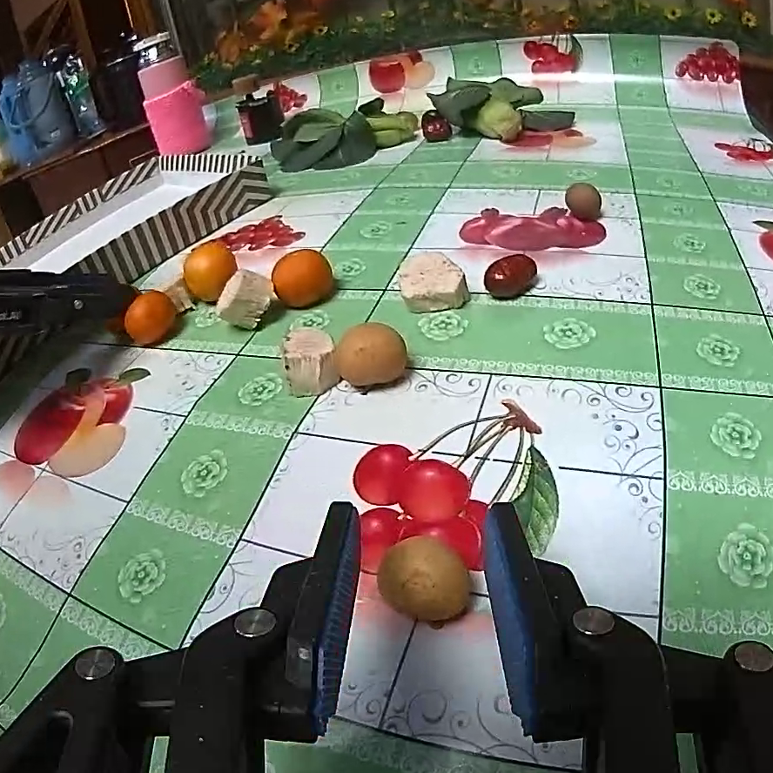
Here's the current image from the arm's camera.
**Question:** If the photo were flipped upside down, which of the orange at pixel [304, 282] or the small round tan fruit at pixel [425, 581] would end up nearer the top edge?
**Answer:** the small round tan fruit

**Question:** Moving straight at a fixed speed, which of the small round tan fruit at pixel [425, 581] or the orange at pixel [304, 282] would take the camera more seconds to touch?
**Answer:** the orange

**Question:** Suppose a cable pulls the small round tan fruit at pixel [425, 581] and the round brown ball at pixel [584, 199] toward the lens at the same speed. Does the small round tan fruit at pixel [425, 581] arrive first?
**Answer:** yes

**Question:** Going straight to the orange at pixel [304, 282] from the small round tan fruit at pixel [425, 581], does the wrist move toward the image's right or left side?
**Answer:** left

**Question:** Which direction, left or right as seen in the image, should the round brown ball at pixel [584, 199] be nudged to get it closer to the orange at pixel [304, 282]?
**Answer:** left

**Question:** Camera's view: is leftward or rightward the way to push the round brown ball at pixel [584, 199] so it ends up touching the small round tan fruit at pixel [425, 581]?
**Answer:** leftward

